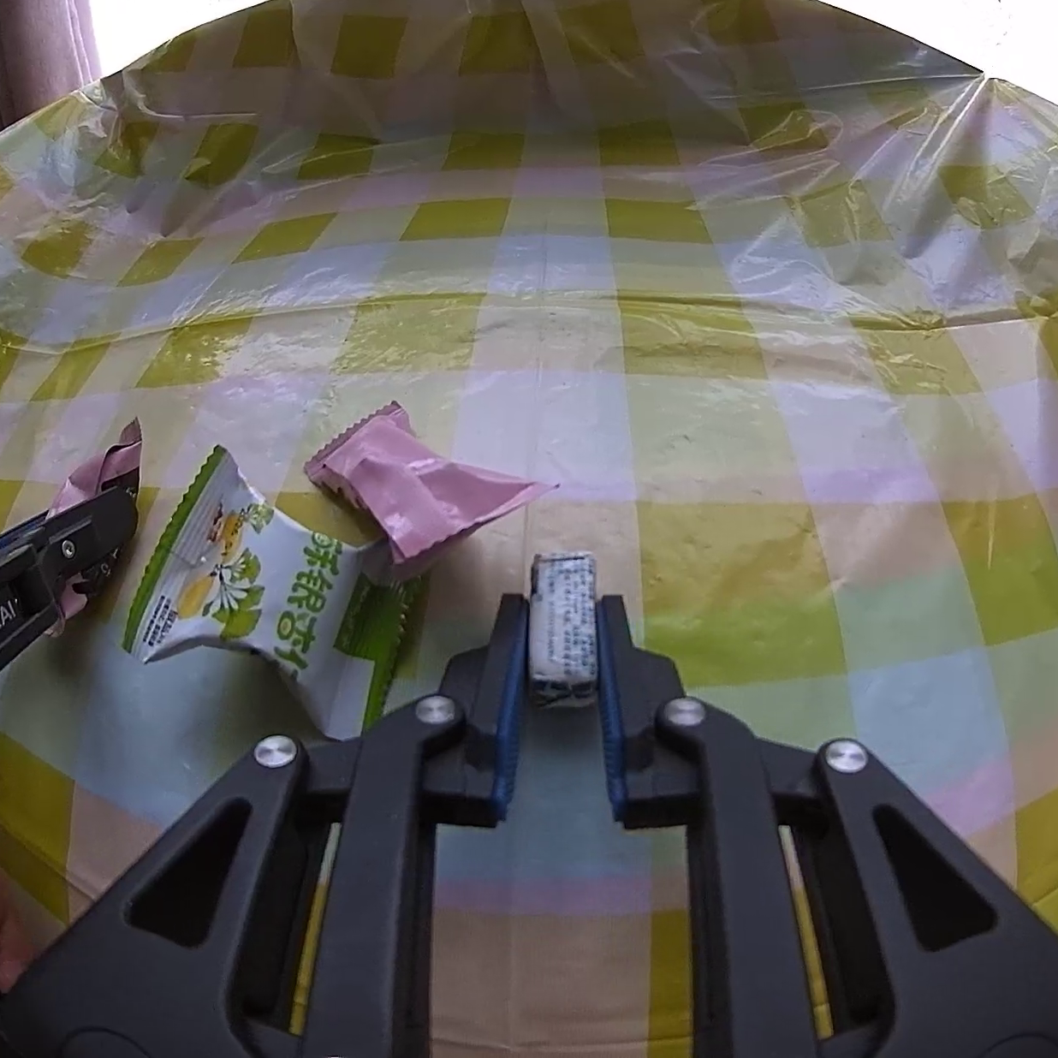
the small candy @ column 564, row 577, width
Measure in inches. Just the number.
0.6
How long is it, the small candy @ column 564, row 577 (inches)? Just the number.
1.4
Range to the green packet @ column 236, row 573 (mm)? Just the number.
100
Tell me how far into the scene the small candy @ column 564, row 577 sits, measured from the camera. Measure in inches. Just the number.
4.6
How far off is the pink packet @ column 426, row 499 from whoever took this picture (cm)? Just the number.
11.0
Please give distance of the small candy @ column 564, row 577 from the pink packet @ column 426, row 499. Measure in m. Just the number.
0.035
